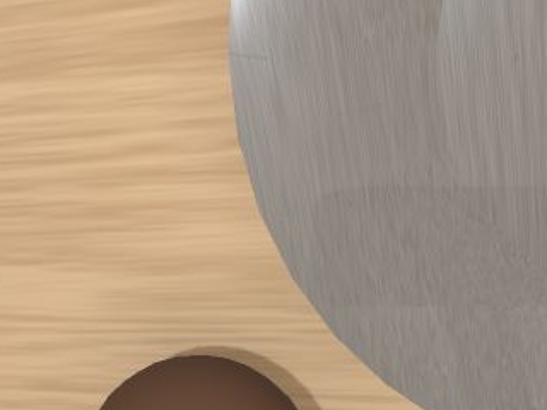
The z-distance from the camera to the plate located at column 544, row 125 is 17.0 cm.
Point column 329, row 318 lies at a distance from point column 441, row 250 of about 3.4 cm.
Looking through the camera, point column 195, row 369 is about 16.3 cm away.
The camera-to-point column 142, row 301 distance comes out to 19.7 cm.
